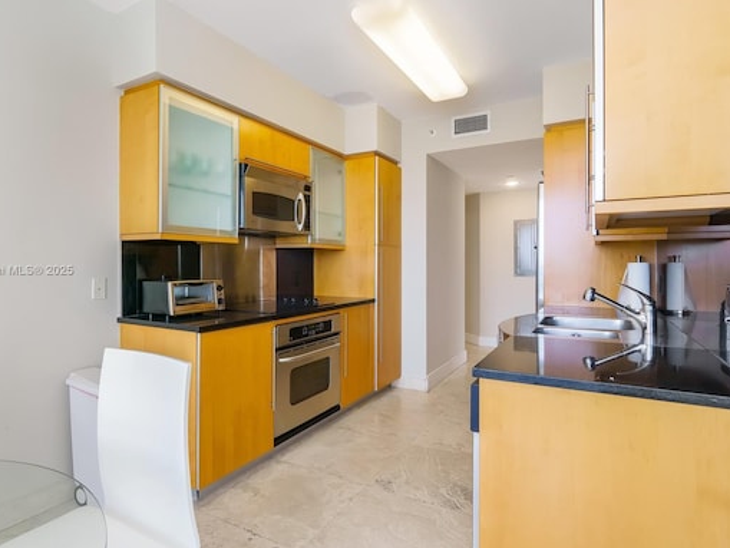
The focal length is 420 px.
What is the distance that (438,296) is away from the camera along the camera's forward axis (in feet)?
14.5

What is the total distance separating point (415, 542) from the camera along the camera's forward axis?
74.6 inches

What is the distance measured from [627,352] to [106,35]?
2.96 metres

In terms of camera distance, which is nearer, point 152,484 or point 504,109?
point 152,484

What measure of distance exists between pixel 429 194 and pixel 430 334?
1.39 metres

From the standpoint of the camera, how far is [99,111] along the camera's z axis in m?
2.28

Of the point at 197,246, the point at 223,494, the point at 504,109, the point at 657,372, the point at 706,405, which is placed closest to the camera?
the point at 706,405

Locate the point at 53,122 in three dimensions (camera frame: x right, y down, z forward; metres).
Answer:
(-1.58, -0.77, 2.07)

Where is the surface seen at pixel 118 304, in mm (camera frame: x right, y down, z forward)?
(-1417, 176, 2368)

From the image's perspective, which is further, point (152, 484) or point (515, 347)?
point (515, 347)

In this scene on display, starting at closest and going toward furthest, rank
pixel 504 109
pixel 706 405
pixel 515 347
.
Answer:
pixel 706 405 → pixel 515 347 → pixel 504 109

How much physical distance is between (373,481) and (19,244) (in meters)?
2.20

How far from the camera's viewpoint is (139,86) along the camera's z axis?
2.32 metres

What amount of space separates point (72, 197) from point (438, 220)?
3230 millimetres

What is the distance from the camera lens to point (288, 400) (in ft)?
9.13

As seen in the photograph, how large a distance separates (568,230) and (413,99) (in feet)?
5.44

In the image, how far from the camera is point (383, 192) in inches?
154

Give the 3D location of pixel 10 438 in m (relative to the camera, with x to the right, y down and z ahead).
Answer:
(-1.66, 0.77, 1.92)

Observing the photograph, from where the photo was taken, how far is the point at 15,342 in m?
1.93

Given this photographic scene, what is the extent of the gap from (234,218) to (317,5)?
1334 mm

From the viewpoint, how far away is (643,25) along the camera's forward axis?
1144mm

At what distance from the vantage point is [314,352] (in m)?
3.02

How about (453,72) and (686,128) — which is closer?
(686,128)
